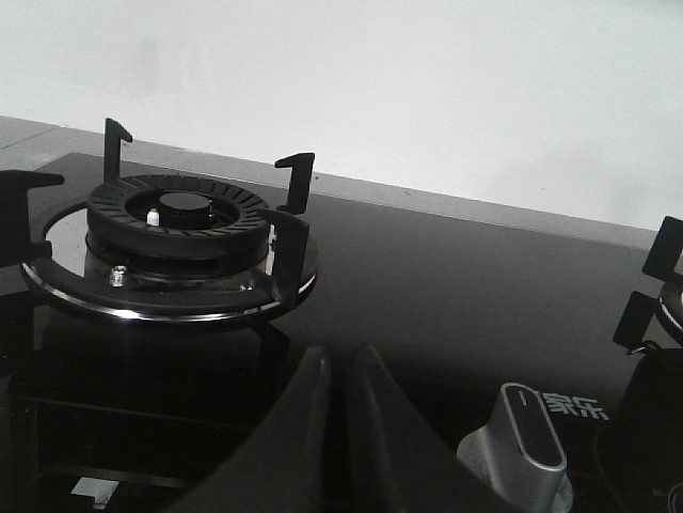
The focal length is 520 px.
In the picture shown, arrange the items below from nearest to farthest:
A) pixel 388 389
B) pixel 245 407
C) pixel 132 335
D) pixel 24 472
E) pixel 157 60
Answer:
pixel 388 389, pixel 24 472, pixel 245 407, pixel 132 335, pixel 157 60

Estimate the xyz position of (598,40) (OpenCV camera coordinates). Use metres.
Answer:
(0.265, -0.202, 0.550)

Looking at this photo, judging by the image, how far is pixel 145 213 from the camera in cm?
33.8

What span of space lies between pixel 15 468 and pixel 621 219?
63.3cm

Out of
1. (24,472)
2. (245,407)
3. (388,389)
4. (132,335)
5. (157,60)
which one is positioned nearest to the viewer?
(388,389)

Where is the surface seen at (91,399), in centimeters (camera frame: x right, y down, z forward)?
(-10.2, 6.7, 21.7)

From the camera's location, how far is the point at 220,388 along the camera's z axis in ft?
0.77

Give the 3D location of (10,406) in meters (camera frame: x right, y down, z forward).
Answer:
(-0.129, 0.066, 0.206)

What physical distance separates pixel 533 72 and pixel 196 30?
1.155ft

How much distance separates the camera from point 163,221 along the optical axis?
317 millimetres

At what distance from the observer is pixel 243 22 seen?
536 millimetres

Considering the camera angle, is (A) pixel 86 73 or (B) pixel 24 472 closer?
(B) pixel 24 472

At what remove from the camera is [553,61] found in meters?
0.56

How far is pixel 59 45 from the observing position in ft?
1.78

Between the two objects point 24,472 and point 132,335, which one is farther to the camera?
point 132,335

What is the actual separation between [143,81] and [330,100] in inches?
7.76

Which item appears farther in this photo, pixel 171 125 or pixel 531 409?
pixel 171 125

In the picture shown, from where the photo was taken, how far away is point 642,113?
579mm

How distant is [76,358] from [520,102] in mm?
498

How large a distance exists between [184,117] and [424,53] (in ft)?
0.87

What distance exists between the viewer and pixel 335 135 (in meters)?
0.58

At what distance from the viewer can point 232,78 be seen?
1.826 ft

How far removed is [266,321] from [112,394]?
0.296ft
